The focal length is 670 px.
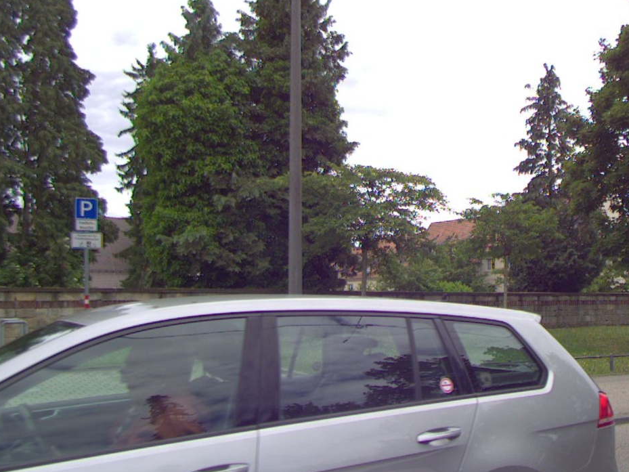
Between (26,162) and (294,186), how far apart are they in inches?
922

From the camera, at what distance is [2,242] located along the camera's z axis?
32269mm

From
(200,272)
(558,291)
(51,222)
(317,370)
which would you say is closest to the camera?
(317,370)

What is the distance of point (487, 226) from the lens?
720 inches

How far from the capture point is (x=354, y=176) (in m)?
16.0

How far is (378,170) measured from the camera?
1627cm

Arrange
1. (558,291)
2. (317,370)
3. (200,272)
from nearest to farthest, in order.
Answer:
(317,370) → (200,272) → (558,291)

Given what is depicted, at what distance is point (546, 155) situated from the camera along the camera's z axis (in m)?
25.9

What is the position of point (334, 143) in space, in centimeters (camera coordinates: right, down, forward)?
(63, -250, 1900)

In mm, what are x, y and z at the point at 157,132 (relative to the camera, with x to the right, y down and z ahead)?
(-4011, -2561, 18183)

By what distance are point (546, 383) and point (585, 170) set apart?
16307 mm

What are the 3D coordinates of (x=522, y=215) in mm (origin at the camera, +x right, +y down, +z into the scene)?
(6334, -631, 19722)

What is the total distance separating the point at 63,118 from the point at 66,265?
7.25m

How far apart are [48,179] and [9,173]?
4.55 m

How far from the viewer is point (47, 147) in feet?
108

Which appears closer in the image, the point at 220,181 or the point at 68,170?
the point at 220,181

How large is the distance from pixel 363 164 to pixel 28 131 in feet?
86.3

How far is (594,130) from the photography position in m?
17.0

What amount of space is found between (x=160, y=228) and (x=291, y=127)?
16.0 ft

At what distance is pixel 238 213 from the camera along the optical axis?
18.1 meters

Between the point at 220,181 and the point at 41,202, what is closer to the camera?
the point at 220,181

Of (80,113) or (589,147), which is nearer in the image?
(589,147)

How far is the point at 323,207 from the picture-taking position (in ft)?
52.5
